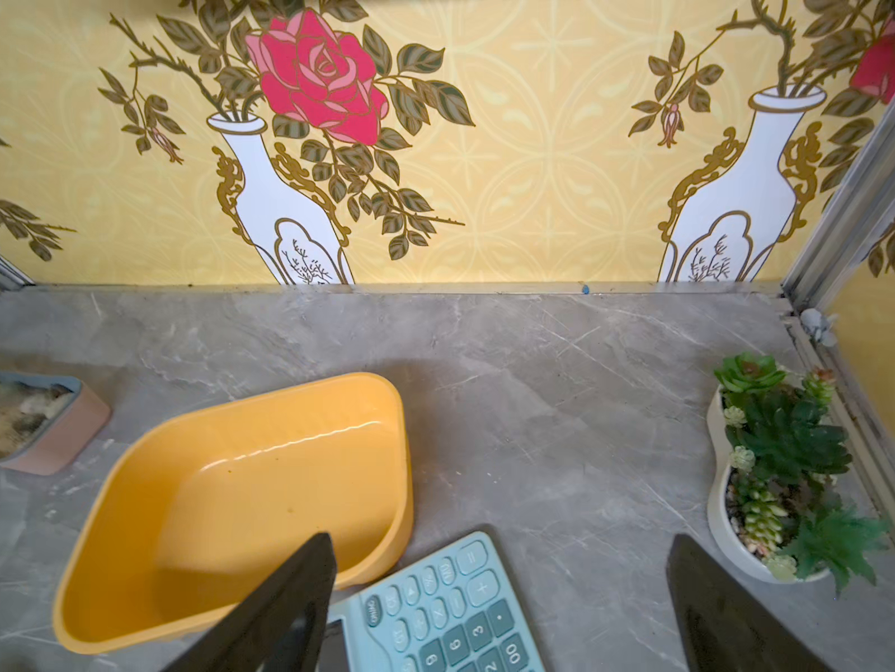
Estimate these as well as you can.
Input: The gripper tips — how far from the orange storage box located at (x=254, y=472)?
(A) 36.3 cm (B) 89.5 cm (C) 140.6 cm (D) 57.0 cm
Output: (A)
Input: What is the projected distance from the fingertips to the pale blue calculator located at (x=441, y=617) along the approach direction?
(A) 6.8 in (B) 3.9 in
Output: (B)
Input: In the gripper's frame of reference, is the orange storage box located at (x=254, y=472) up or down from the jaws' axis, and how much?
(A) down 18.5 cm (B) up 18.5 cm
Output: (A)
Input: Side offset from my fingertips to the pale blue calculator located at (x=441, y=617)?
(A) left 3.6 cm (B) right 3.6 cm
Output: (A)
